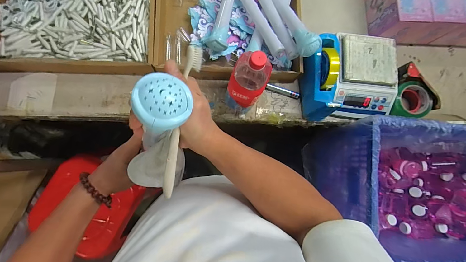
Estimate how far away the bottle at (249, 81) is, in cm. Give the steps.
Edge pixels: (262, 51), (233, 108)
Physical size: about 14.5 cm
Size in pixels = sqrt((262 - 233)^2 + (108 - 51)^2) = 64 px
Focal length: about 230 px
Depth = focal length * physical size / size in pixels = 230 * 14.5 / 64 = 52.1 cm
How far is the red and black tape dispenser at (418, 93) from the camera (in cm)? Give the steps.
Edge pixels: (412, 61), (412, 117)
Physical size: about 15.6 cm
Size in pixels = 117 - 61 = 56 px
Depth = focal length * physical size / size in pixels = 230 * 15.6 / 56 = 64.1 cm
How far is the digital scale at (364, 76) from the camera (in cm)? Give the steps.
Edge pixels: (361, 34), (361, 118)
Physical size: about 23.0 cm
Size in pixels = 118 - 34 = 84 px
Depth = focal length * physical size / size in pixels = 230 * 23.0 / 84 = 63.0 cm
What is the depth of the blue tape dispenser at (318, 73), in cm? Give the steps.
Edge pixels: (319, 35), (321, 120)
Physical size: about 22.0 cm
Size in pixels = sqrt((321 - 319)^2 + (120 - 35)^2) = 85 px
Depth = focal length * physical size / size in pixels = 230 * 22.0 / 85 = 59.5 cm
